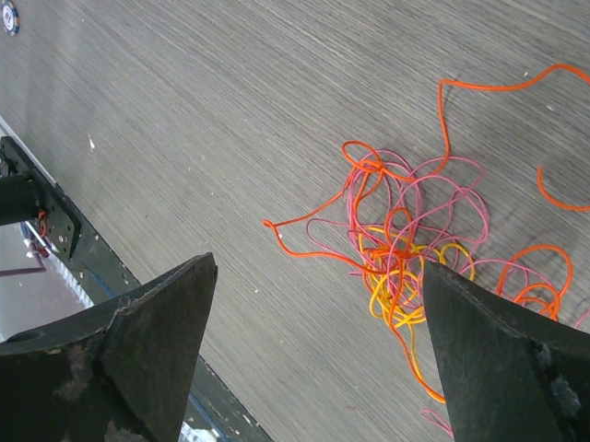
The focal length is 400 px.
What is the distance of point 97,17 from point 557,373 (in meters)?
0.479

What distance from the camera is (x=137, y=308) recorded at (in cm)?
9.6

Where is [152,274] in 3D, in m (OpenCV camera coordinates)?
(-0.157, 0.060, 0.455)

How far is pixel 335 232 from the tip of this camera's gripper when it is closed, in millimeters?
145

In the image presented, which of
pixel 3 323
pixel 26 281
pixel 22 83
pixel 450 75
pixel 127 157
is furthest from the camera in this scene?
pixel 3 323

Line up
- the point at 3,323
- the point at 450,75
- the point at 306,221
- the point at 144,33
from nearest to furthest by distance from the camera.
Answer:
the point at 450,75
the point at 306,221
the point at 144,33
the point at 3,323

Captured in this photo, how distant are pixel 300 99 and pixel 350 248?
11.2cm

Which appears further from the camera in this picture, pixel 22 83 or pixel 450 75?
pixel 22 83

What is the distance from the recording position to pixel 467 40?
0.211 m

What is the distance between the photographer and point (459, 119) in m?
0.222

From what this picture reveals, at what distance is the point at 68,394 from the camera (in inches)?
2.68

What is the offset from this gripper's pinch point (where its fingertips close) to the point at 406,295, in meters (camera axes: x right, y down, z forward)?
(0.063, 0.030, 0.101)

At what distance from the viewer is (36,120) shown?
1.764 ft

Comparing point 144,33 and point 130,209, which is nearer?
point 144,33

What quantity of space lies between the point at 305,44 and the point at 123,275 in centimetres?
35.8

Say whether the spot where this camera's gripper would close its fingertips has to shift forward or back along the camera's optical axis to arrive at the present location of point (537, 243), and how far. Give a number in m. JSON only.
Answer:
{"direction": "forward", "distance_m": 0.062}

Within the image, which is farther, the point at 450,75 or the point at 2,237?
the point at 2,237

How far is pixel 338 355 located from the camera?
0.317 meters

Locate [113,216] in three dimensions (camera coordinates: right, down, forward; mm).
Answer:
(-208, -5, 477)

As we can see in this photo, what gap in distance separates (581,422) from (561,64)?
0.171 m

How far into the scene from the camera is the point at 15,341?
0.254 ft

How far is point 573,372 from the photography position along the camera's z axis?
57mm

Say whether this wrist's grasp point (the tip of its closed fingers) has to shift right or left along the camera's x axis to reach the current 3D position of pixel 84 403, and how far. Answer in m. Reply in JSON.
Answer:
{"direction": "left", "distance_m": 0.045}

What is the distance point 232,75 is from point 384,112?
0.442 feet

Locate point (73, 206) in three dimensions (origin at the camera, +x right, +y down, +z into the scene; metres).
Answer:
(-0.281, -0.018, 0.528)

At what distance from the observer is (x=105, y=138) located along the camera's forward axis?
45.0 centimetres

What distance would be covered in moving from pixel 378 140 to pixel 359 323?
0.136 metres
